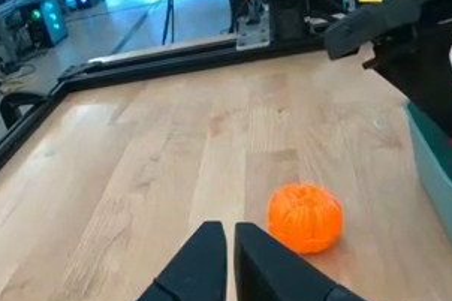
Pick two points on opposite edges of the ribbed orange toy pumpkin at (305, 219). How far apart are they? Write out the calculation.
Physical size ≈ 5.0 cm
Endpoints: (268, 219), (343, 219)
Size in the image = 343 - 268 = 75 px
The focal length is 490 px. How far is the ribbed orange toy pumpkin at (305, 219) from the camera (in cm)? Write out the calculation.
Depth = focal length × physical size / size in the image = 490 × 5.0 / 75 = 32.7 cm
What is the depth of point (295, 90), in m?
0.60
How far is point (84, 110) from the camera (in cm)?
71.1
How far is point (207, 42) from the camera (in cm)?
81.0
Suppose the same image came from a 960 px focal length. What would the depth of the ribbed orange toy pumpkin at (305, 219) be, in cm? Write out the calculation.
Depth = focal length × physical size / size in the image = 960 × 5.0 / 75 = 64.0 cm
